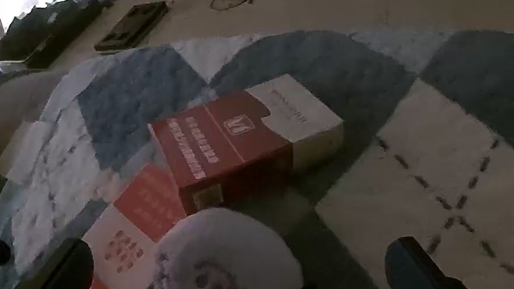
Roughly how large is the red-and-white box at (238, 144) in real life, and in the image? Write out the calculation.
Physical size ≈ 10.1 cm
Opposite edges: (170, 170), (330, 110)
Size in the image = sqrt((330 - 170)^2 + (170 - 110)^2) = 171 px
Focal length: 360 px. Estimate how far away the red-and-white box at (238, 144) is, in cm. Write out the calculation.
Depth = focal length * physical size / size in the image = 360 * 10.1 / 171 = 21.3 cm
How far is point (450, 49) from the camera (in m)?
0.245
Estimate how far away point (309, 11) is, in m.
1.241
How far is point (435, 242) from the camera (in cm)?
16.3
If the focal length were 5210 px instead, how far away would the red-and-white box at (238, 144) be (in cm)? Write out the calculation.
Depth = focal length * physical size / size in the image = 5210 * 10.1 / 171 = 307.7 cm
